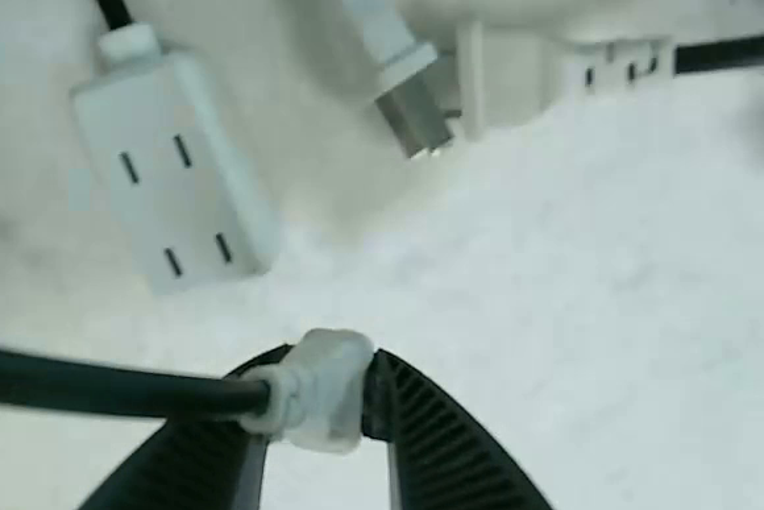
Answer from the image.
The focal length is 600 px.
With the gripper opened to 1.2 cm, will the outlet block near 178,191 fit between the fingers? No
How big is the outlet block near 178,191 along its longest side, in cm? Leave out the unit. 5.7
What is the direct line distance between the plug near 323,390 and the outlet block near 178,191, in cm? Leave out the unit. 4.9
